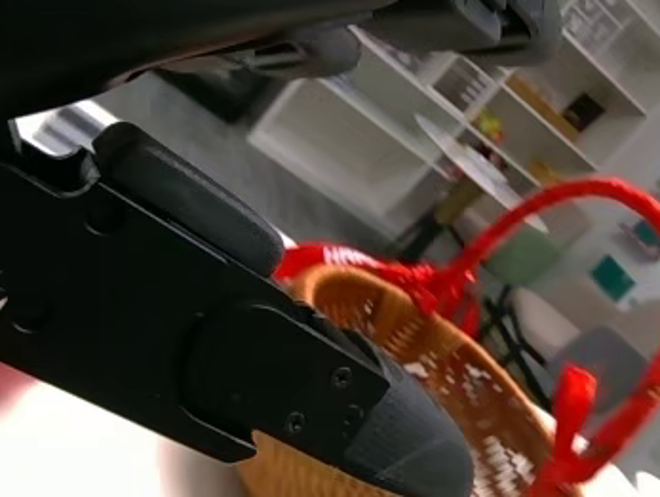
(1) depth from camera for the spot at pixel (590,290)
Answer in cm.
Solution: Around 353.8 cm.
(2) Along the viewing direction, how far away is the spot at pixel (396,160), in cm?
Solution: That's 381.9 cm.
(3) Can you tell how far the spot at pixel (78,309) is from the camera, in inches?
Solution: The camera is 3.5 in from the spot at pixel (78,309).
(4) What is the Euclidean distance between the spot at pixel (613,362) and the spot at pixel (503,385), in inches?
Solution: 93.4 in or so.
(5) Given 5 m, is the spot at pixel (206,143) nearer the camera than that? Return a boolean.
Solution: true
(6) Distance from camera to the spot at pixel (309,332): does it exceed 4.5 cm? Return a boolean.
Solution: true
